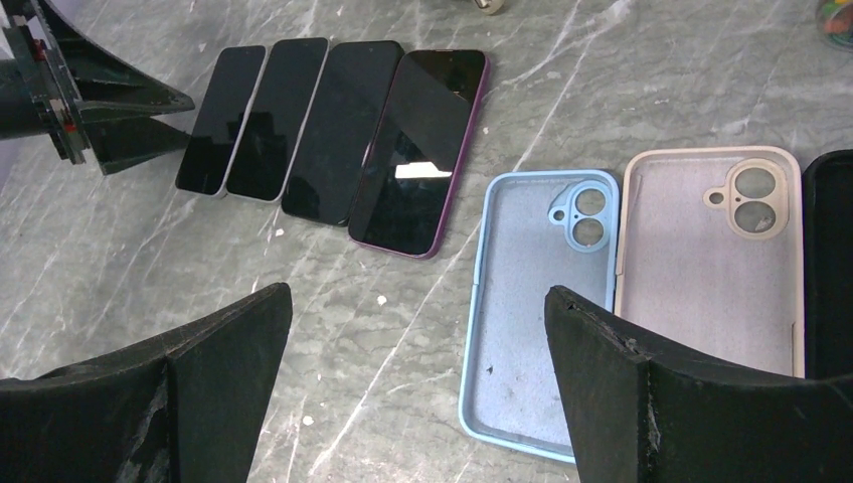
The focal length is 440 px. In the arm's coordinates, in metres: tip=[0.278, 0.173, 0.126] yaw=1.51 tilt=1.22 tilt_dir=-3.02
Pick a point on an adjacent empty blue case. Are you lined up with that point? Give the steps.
Adjacent empty blue case: pixel (528, 303)
Going straight down, the gripper lands at: (514, 327)
Error right in the image: about 0.009 m
Error up in the image: about 0.014 m
Image right, in the arm's axes = (cos(yaw), sin(yaw)) = (cos(1.51), sin(1.51)) = (0.061, 0.998)
Image up, in the arm's axes = (-sin(yaw), cos(yaw)) = (-0.998, 0.061)
Move = error right * image right + error up * image up = 0.009 * (0.061, 0.998) + 0.014 * (-0.998, 0.061) = (-0.013, 0.010) m
Goal = tip + move = (0.278, 0.173) + (-0.013, 0.010) = (0.265, 0.183) m
Length of the move = sqrt((-0.013)^2 + 0.010^2) = 0.016 m
Lined up (within 0.02 m)? 0.016 < 0.02, so yes
